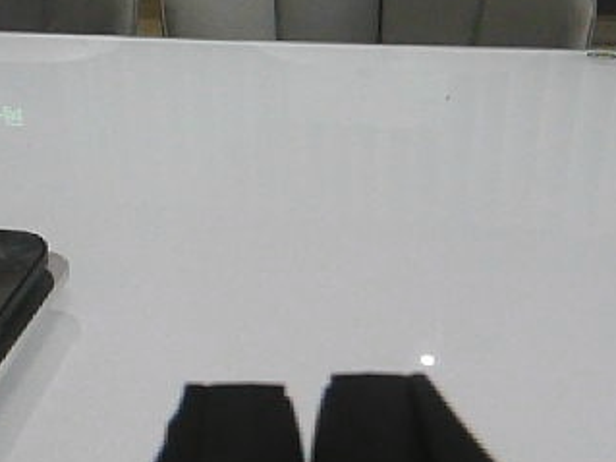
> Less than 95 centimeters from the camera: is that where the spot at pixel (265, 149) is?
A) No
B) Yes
B
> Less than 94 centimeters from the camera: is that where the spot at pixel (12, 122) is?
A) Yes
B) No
A
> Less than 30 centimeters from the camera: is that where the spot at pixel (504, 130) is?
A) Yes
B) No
B
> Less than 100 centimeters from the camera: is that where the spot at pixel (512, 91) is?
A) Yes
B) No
A
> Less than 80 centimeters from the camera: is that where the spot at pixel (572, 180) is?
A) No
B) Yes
B
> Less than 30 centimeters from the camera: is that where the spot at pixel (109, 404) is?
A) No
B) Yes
A
